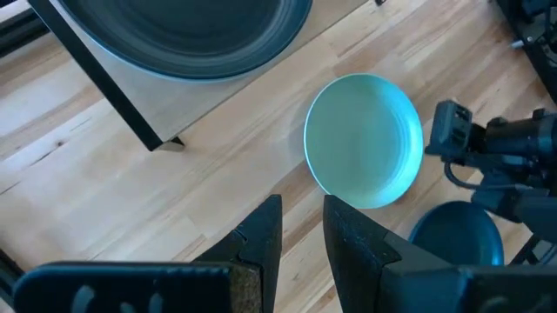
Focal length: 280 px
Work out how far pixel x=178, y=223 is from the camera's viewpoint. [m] 0.366 m.
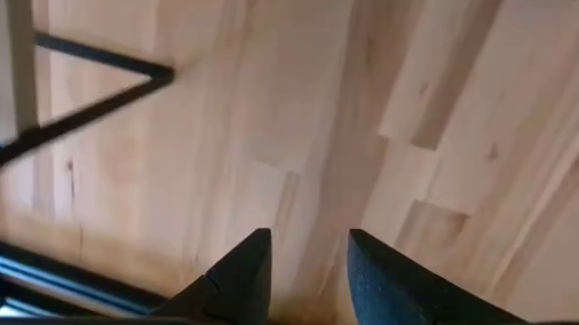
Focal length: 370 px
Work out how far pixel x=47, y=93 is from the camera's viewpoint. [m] 0.309 m.
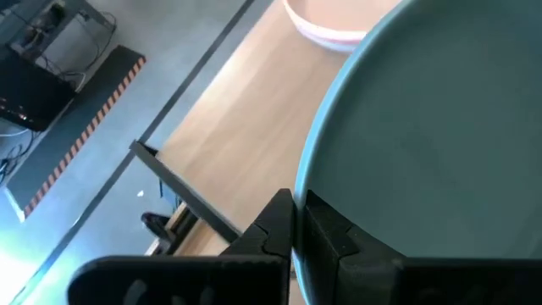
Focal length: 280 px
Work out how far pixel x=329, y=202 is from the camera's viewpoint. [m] 0.112 m.
